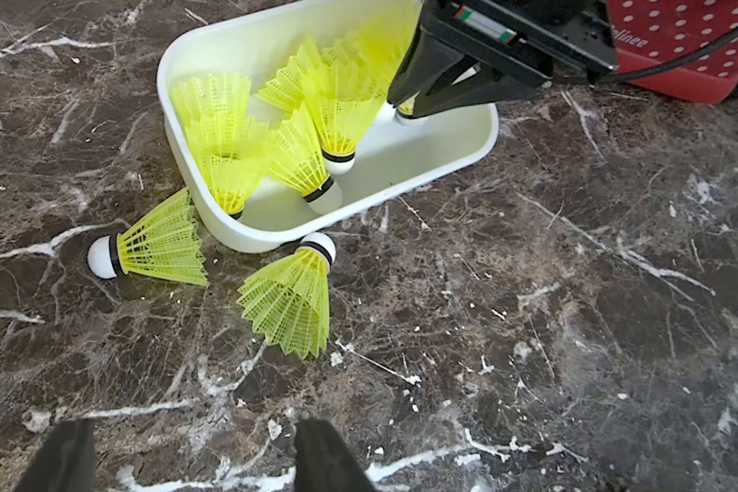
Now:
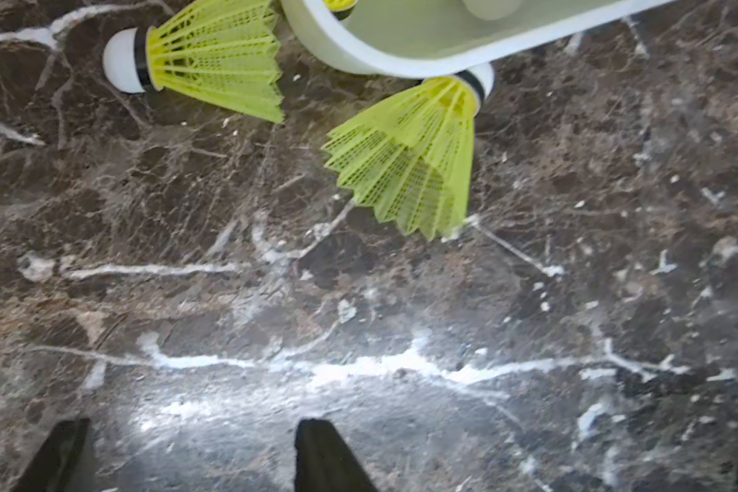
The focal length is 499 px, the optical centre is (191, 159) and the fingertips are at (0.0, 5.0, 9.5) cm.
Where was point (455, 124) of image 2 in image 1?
[315, 275]
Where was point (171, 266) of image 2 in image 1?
[140, 407]
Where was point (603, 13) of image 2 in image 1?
[379, 196]
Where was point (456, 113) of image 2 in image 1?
[314, 269]
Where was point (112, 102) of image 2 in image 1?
[93, 288]
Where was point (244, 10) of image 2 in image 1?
[175, 215]
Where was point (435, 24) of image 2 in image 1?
[294, 218]
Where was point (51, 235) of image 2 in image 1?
[49, 391]
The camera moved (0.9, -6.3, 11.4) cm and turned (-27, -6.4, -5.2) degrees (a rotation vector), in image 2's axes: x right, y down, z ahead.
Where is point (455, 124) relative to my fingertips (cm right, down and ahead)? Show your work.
Match in image 1: (315, 275)
Lens distortion: small
Without the rotation = (315, 275) rotated by (27, 6.4, 5.2) degrees = (376, 49)
Parallax in x = 376 - 455 = -79 px
Pixels from centre = 376 - 191 = 185 px
Depth = (focal length · move right - pixels from centre · move ahead) / parallax = (499 · 0.9 - 185 · 11.4) / (-79) = (449.1 - 2109) / (-79) = -1659.9 / (-79) = 21.0 cm
Right of the camera = (x - centre x) · depth / focal length = (455 - 191) · 21.0 / 499 = 11.1 cm
Down from the camera = (y - centre y) · depth / focal length = (124 - 159) · 21.0 / 499 = -1.5 cm
From the fingertips = (right, down, depth) - fingertips = (11.1, -1.5, 21.0) - (0.0, 5.0, 9.5) = (11.1, -6.5, 11.5) cm
Between the fingers? no
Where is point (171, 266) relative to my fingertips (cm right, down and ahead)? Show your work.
Match in image 1: (140, 407)
Lens distortion: small, but non-square pixels can throw off triangulation
Estimated depth ≈ 24.0 cm
Right of the camera ≈ -1.0 cm
Down from the camera ≈ 4.8 cm
From the fingertips = (right, down, depth) - fingertips = (-1.0, 4.8, 24.0) - (0.0, 5.0, 9.5) = (-1.0, -0.2, 14.5) cm
Between the fingers? no
